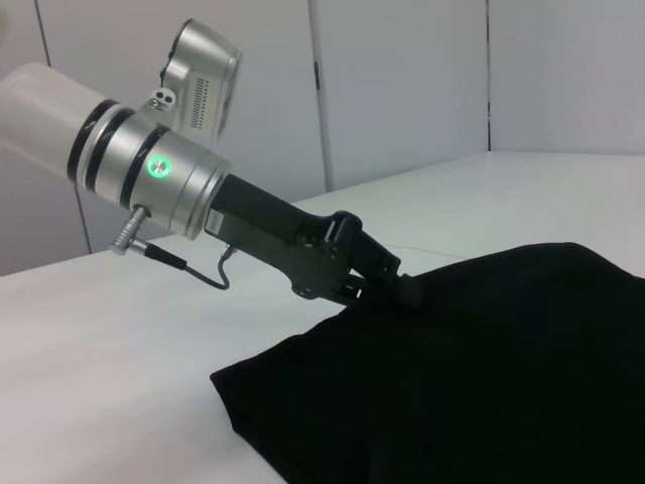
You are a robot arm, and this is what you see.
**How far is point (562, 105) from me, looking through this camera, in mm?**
About 1117mm

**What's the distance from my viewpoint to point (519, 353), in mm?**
About 389mm

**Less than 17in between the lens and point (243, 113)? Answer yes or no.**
No

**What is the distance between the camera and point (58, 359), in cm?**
About 47.2cm

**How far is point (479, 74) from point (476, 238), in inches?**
About 24.9in

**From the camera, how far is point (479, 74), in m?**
About 1.204m

